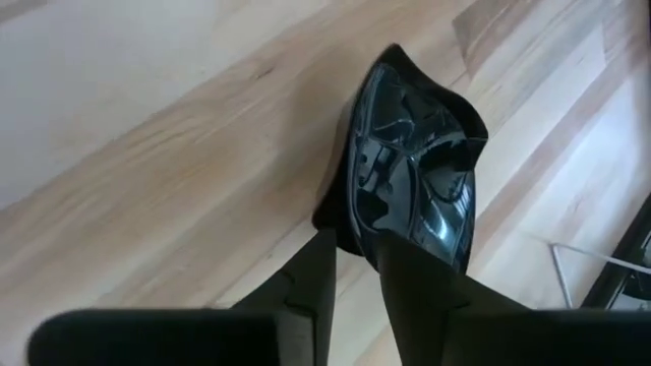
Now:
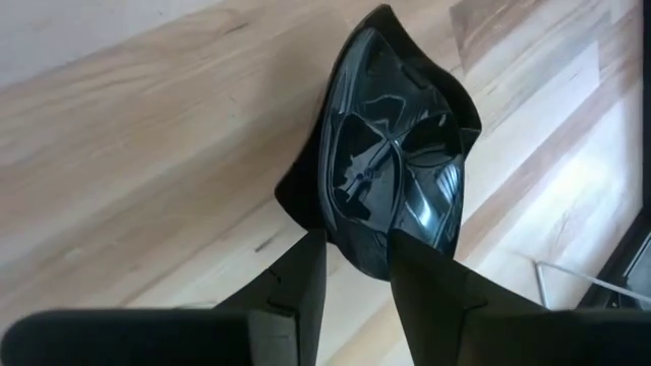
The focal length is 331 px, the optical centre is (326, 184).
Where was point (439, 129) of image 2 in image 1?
[451, 150]
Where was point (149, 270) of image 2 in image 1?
[210, 289]
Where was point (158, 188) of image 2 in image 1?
[212, 220]
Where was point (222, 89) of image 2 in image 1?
[257, 129]
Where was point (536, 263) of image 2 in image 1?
[552, 245]
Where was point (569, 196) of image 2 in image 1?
[581, 177]
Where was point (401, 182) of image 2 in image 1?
[417, 196]
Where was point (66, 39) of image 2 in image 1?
[131, 107]
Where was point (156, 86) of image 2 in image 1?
[203, 135]
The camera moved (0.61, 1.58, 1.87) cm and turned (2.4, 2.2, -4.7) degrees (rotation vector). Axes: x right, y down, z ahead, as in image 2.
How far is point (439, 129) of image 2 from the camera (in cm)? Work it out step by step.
In image 1: (451, 150)
Lens distortion: small
Without the rotation = (451, 150) rotated by (-2.4, -2.2, 4.7) degrees = (438, 174)
Disparity in y = 174 - 129 = 45 px
Pixels from centre = 174 - 184 = -10 px
Depth = (focal length × move down - pixels from centre × move ahead) / disparity = (331 × 1.58 - (-10) × 1.87) / 45 = (522.98 - (-18.7)) / 45 = 541.68 / 45 = 12.0 cm
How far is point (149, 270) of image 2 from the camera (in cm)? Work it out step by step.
In image 1: (210, 289)
Lens distortion: small
Without the rotation = (210, 289) rotated by (-2.4, -2.2, 4.7) degrees = (185, 295)
Disparity in x = 185 - 149 = 36 px
Pixels from centre = 185 - 326 = -141 px
Depth = (focal length × move right - pixels from centre × move ahead) / disparity = (331 × 0.61 - (-141) × 1.87) / 36 = (201.91 - (-263.67)) / 36 = 465.58 / 36 = 12.9 cm
